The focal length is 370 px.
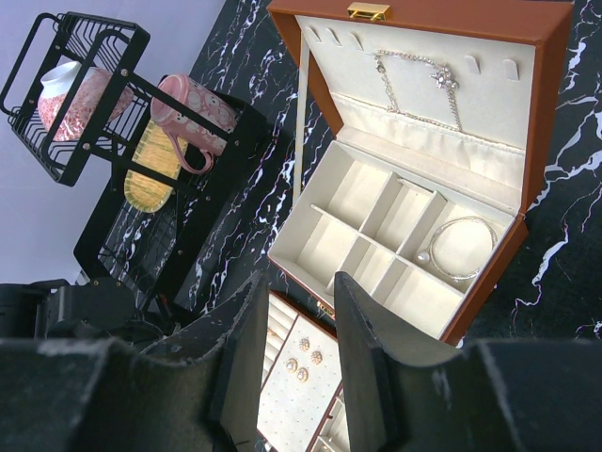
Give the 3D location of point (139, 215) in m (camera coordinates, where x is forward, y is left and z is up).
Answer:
(0.768, 0.345, 0.031)

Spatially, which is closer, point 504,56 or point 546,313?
point 504,56

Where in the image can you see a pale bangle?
(461, 247)

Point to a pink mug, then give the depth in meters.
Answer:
[186,121], 0.537 meters

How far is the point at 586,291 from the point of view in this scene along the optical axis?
1.056ft

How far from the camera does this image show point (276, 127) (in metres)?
0.601

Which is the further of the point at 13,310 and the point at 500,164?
the point at 13,310

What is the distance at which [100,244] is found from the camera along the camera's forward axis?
2.500ft

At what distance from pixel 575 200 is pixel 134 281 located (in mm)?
712

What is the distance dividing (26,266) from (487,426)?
96.8cm

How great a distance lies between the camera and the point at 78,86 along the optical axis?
0.399 metres

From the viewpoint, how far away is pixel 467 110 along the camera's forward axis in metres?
0.284

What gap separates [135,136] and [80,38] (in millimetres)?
183

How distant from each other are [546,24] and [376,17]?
100 mm

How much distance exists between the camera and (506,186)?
1.068 ft

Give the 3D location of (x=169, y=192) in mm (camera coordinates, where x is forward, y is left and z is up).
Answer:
(630, 231, 64)

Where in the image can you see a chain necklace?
(442,76)

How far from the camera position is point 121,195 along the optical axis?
751 mm

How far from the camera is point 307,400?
424mm

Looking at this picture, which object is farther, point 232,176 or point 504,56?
point 232,176
